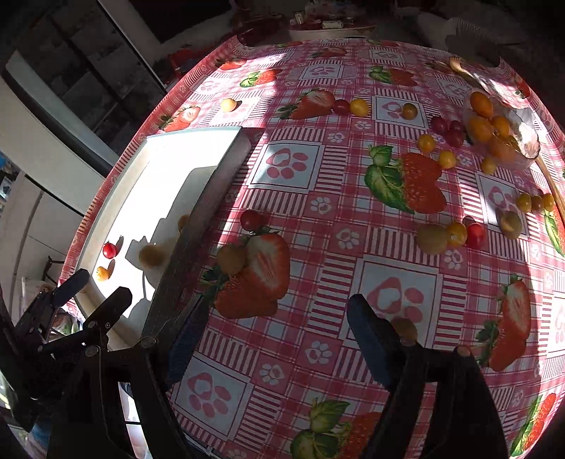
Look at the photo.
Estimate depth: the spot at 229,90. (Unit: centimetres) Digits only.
35.4

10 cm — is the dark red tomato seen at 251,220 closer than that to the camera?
no

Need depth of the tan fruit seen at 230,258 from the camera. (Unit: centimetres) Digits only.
17.7

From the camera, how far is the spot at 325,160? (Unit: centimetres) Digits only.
21.1

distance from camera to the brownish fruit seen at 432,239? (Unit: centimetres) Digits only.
13.3

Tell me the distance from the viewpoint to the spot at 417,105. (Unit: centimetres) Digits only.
21.1

